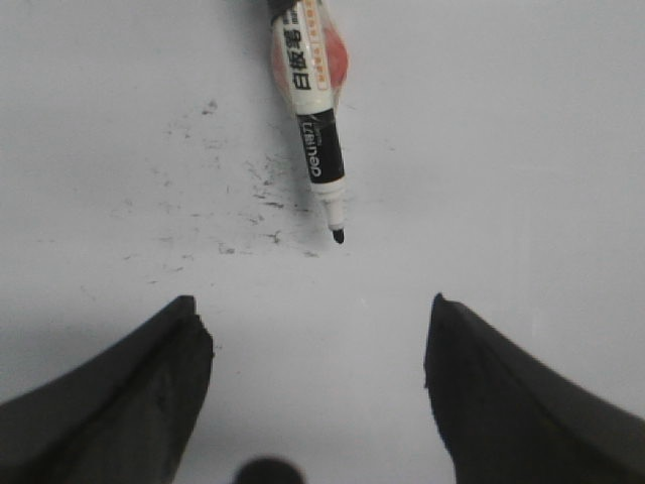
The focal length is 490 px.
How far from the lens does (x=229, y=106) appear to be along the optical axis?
207mm

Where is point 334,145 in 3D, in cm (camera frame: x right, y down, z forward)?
(0.4, -2.8, 18.8)

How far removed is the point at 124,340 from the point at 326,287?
0.509ft

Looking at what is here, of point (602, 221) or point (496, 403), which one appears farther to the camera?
point (602, 221)

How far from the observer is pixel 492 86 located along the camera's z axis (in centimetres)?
20.4

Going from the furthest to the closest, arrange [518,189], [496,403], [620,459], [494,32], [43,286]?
[43,286] → [518,189] → [494,32] → [496,403] → [620,459]

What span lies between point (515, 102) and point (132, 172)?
0.167 metres

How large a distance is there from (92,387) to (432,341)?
72 millimetres

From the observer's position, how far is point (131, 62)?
0.655ft

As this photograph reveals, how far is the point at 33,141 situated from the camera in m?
0.214

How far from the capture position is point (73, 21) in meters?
0.193

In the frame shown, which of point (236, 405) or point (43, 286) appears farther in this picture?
point (236, 405)

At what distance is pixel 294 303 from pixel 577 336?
0.146 meters

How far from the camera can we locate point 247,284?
0.243 metres

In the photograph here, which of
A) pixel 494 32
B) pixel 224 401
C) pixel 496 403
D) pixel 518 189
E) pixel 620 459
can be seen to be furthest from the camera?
pixel 224 401

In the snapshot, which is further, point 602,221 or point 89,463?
point 602,221

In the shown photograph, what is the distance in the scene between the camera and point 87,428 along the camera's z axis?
2.59 inches

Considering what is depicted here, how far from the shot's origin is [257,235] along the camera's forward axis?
0.761ft

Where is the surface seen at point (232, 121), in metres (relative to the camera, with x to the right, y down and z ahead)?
(-0.039, -0.042, 0.210)

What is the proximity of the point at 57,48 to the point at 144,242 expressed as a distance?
0.291 ft

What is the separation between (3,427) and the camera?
0.064 m

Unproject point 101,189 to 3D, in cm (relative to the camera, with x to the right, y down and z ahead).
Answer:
(-9.9, -1.4, 22.3)

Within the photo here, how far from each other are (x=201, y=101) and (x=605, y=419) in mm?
180
